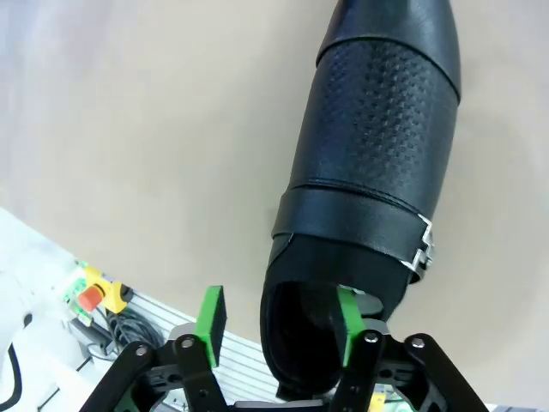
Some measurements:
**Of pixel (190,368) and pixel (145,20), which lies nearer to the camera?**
pixel (190,368)

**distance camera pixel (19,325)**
about 41.5 cm

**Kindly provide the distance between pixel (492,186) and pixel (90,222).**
about 36.8 cm

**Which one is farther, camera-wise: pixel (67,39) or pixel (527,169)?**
pixel (67,39)

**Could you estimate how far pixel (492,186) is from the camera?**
about 17.6 cm

